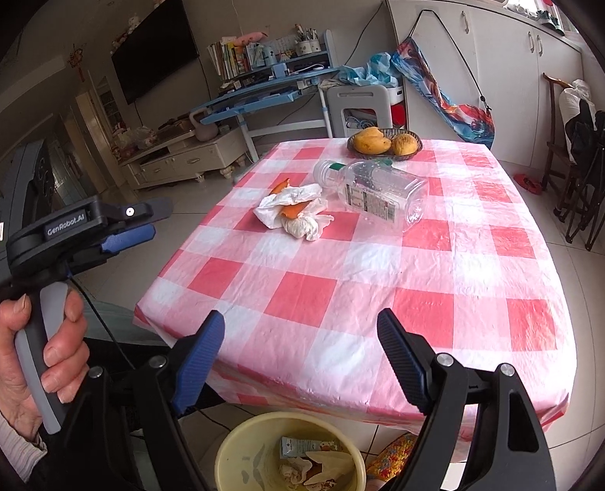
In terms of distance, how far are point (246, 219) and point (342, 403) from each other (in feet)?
0.88

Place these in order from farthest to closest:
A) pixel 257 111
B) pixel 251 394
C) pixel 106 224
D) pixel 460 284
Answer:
1. pixel 257 111
2. pixel 251 394
3. pixel 460 284
4. pixel 106 224

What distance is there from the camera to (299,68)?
1114mm

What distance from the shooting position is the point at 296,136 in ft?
5.02

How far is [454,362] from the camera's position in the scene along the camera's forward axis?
66mm

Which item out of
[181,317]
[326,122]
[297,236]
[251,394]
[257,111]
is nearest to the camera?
[181,317]

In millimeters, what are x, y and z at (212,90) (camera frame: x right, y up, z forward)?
(-694, 1217, 1464)

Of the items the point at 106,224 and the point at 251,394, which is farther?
the point at 251,394

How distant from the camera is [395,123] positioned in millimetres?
1021

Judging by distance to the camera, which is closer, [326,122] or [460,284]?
[460,284]

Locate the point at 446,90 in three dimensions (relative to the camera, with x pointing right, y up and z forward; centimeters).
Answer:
(68.6, 74.6, 80.1)

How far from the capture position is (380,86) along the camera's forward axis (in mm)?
880

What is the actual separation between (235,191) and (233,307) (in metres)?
0.25

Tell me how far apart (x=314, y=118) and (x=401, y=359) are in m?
1.53

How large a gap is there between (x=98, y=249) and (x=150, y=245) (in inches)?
51.42

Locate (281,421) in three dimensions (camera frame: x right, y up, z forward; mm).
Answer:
(-32, -274, 295)

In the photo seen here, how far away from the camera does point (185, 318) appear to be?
8.77 inches

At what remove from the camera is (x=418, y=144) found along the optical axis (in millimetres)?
371

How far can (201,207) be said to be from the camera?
1.37 m

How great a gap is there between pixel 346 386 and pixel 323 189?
276mm

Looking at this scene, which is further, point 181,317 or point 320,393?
point 181,317

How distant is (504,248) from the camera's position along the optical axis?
190 millimetres

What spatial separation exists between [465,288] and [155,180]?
241.6cm
